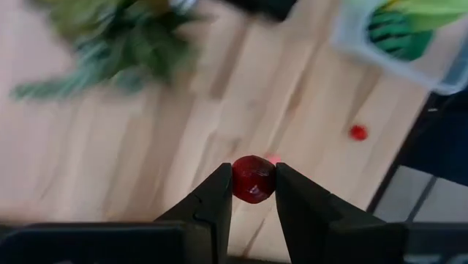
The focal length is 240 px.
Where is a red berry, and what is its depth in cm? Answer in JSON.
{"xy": [254, 171], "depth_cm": 10.3}
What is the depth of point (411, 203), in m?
1.574
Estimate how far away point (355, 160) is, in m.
0.390
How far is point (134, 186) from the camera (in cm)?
32.7
